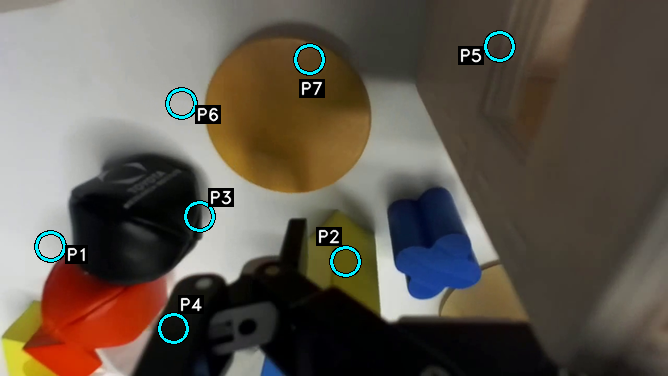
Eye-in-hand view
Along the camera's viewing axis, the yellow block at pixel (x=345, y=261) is 0.18m out.
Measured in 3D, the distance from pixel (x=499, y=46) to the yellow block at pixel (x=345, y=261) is 0.12m.
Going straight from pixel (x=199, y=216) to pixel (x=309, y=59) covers 0.09m.
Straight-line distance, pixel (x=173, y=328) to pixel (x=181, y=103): 0.12m.
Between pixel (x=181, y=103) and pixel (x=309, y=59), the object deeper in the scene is pixel (x=181, y=103).
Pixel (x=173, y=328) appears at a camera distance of 0.09m.
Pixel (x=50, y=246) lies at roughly 0.23m from the camera.
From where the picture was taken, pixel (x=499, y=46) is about 0.09m away.
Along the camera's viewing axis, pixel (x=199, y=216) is 0.19m out.
